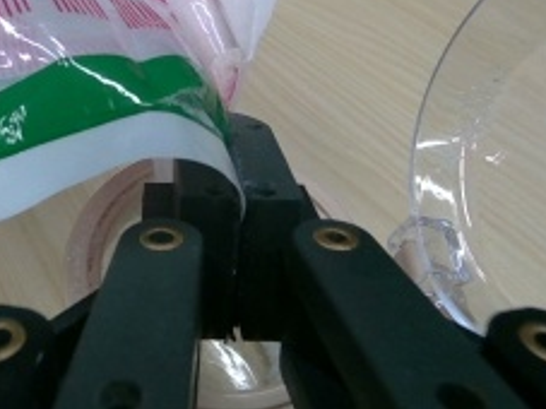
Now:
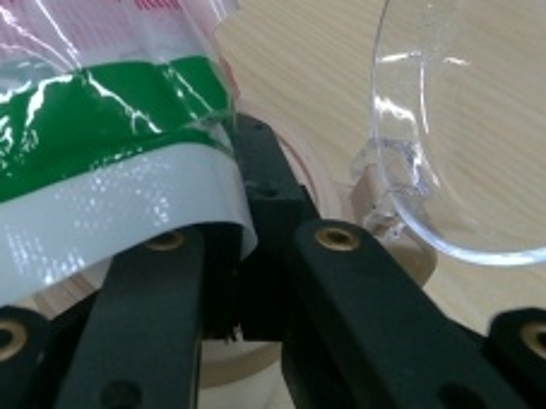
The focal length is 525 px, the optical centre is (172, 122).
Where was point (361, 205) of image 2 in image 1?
hidden
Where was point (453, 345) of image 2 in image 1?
on the gripper
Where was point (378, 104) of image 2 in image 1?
[419, 183]
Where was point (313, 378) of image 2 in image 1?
on the gripper
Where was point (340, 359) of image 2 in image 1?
on the gripper
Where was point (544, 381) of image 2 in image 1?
on the gripper
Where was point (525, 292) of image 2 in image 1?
out of view
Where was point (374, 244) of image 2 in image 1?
on the gripper
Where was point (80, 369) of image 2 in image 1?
on the gripper
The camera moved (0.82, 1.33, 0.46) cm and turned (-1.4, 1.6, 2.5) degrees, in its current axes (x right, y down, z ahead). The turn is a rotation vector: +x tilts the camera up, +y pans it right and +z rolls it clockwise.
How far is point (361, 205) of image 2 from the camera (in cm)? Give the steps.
Same point in image 1: hidden, so can't triangulate
Depth by eye ≈ 12.8 cm
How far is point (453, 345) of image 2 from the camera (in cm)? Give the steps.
Same point in image 1: it moves with the camera, so can't triangulate
Depth by eye ≈ 5.4 cm
